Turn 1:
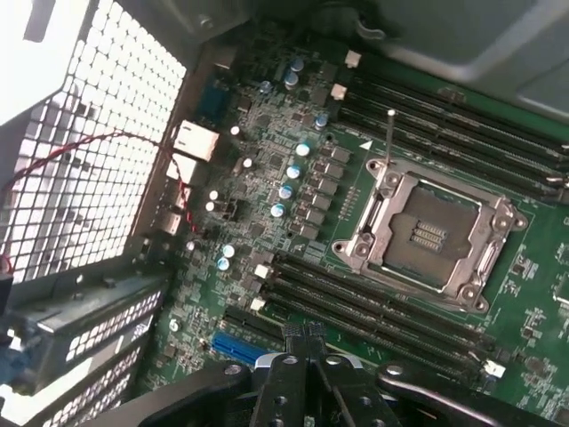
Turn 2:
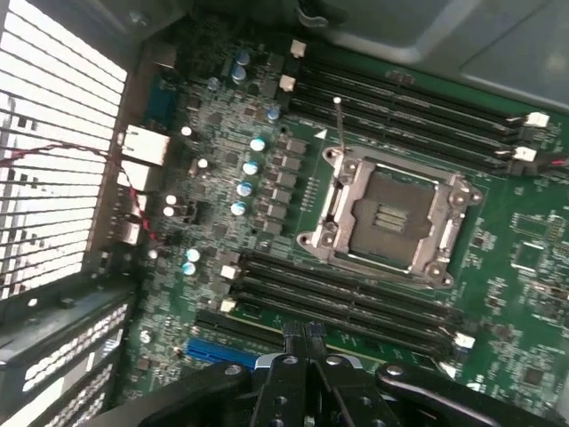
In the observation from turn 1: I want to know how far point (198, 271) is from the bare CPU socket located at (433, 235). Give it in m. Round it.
Close to 0.15 metres.
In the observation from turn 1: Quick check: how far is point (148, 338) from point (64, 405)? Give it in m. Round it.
They're about 0.08 metres apart.
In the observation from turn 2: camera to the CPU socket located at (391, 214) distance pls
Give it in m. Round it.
I'd estimate 0.22 metres.
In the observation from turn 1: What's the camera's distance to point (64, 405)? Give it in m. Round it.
Maybe 0.16 metres.
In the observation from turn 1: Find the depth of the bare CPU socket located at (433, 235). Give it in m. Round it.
It's 0.22 metres away.
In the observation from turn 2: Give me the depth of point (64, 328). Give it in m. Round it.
I'd say 0.16 metres.
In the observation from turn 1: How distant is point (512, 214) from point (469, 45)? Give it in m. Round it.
About 0.10 metres.
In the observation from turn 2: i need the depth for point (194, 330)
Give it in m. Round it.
Roughly 0.23 metres.
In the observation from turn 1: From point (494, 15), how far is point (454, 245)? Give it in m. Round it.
I get 0.12 metres.
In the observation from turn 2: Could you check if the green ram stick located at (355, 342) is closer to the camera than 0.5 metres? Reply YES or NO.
YES.
